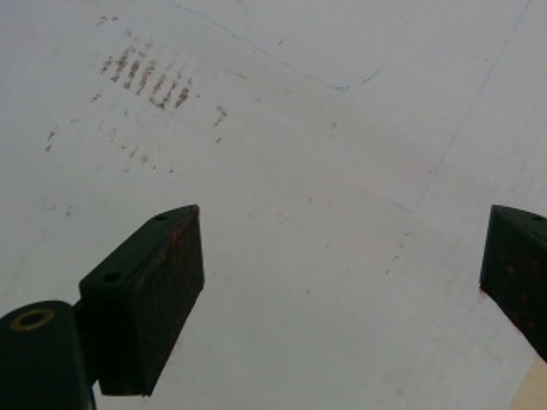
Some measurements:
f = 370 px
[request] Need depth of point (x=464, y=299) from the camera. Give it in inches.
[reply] 10.8 in
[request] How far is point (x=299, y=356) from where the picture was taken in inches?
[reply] 11.3 in
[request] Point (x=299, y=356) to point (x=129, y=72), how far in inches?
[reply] 10.9 in
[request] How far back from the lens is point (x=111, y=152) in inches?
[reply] 12.9 in
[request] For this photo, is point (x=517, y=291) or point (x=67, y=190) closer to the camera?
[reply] Point (x=517, y=291)
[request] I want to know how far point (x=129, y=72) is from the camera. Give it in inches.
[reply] 13.1 in
